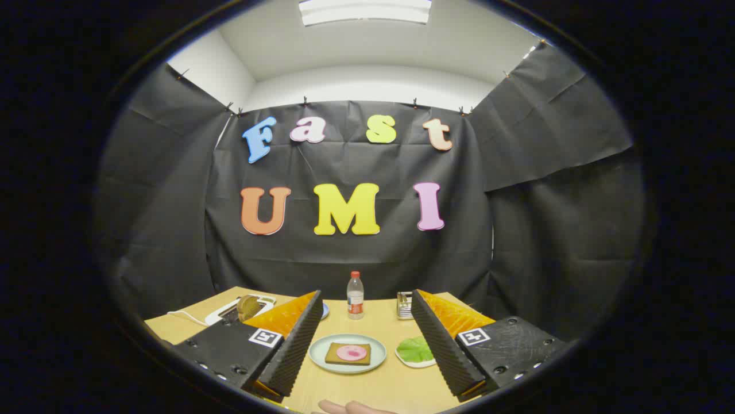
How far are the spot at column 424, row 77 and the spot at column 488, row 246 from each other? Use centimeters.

About 190.5 cm.

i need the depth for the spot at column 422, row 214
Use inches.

About 40.4 in.

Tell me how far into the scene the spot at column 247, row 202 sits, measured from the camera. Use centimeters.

About 89.7 cm.

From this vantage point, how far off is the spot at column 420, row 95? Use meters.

About 1.251 m.

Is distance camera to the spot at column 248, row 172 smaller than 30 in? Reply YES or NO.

NO.

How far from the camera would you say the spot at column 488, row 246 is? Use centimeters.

About 97.2 cm.

